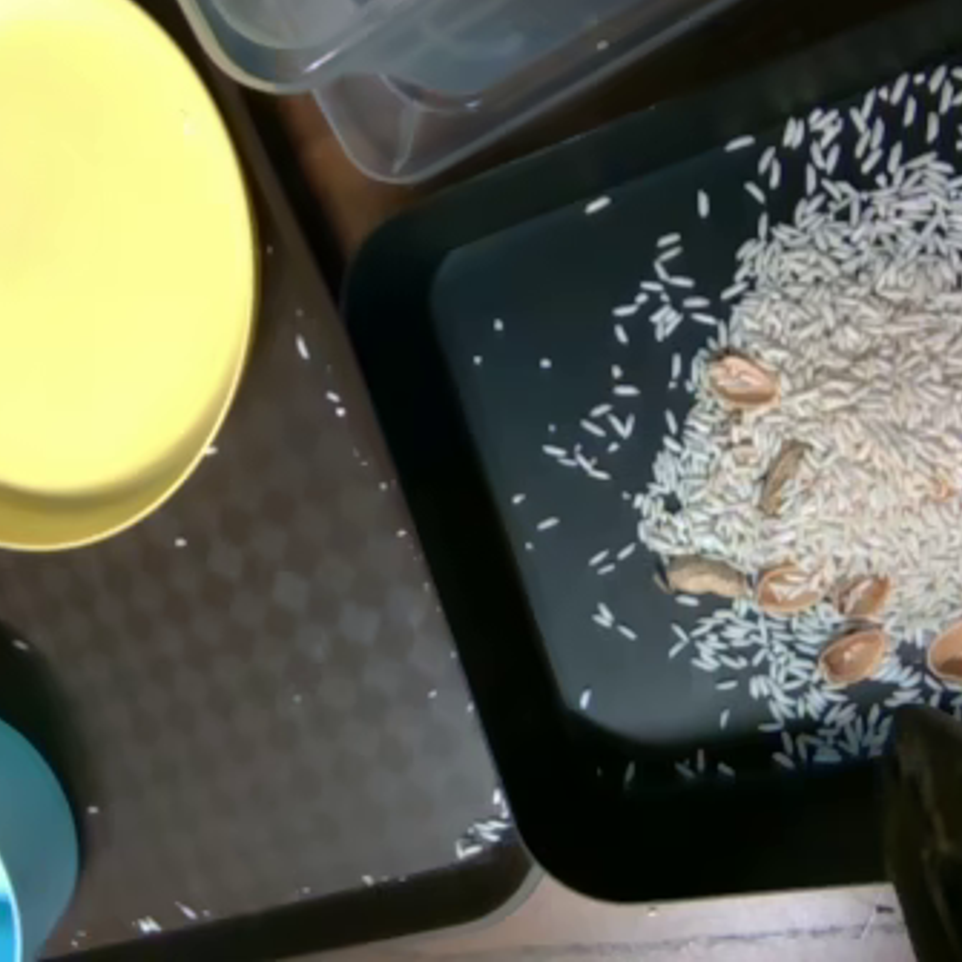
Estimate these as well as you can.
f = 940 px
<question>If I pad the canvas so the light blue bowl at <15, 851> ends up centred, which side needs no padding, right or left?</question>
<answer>right</answer>
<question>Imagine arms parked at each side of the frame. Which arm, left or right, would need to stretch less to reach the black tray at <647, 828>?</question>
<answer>right</answer>
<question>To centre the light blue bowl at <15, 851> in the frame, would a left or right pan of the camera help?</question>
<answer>left</answer>
